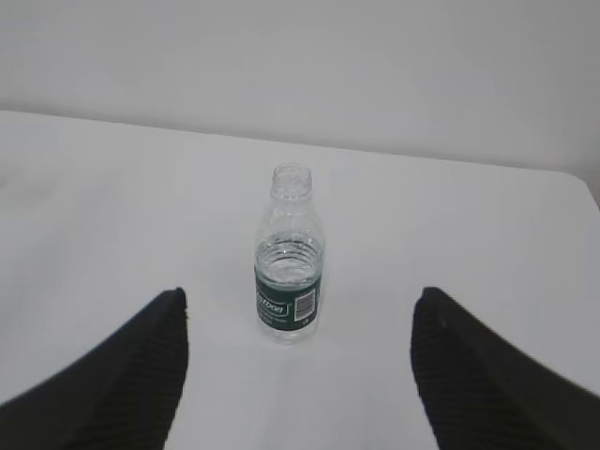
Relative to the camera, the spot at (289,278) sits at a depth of 37.0cm.
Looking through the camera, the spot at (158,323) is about 9.7cm away.
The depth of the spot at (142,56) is 66.9cm.
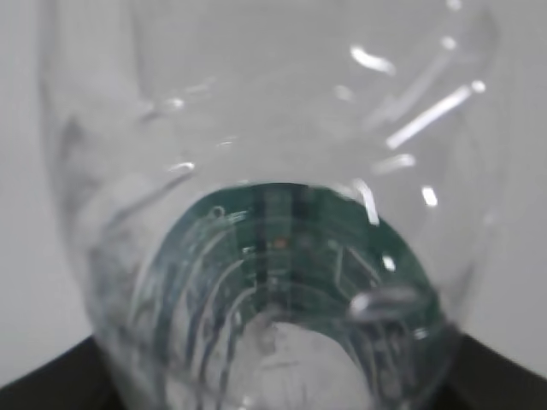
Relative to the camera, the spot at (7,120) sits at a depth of 32.7cm.
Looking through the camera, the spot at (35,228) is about 32.4cm away.
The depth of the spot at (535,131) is 30.1cm.
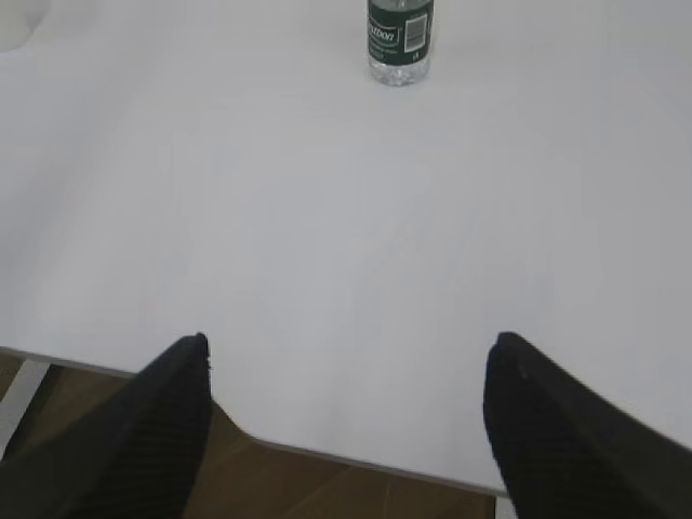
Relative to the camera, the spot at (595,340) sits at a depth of 35.6cm.
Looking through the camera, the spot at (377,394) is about 34.2cm away.
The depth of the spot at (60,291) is 39.6cm.
